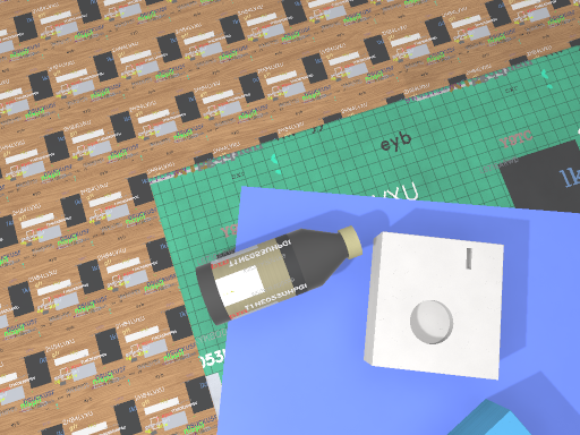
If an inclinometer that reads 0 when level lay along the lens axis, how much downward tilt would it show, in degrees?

roughly 80°

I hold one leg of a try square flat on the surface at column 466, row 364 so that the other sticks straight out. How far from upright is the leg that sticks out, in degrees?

roughly 0°

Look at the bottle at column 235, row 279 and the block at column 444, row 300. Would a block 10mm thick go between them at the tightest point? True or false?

true

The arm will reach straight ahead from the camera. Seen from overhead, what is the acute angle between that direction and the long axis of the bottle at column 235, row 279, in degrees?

roughly 67°

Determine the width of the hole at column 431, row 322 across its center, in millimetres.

roughly 39mm

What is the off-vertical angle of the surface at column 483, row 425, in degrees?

roughly 0°

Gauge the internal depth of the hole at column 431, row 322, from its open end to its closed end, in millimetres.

roughly 11mm

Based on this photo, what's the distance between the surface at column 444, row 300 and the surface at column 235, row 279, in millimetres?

roughly 189mm

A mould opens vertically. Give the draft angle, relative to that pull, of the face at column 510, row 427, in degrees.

roughly 90°

